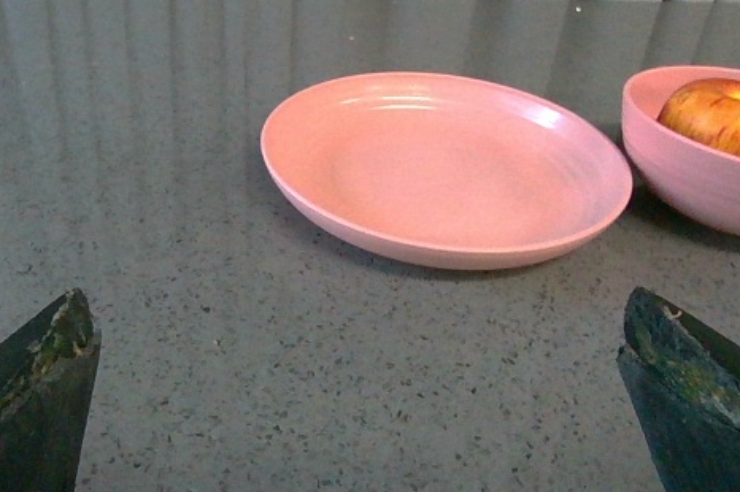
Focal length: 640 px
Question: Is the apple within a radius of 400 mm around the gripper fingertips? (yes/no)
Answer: yes

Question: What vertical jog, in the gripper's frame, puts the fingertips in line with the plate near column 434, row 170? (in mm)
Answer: 117 down

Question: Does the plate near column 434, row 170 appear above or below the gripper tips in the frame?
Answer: above

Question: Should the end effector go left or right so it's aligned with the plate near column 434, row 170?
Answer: right

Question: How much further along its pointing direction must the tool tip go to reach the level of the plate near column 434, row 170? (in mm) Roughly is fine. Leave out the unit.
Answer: 238

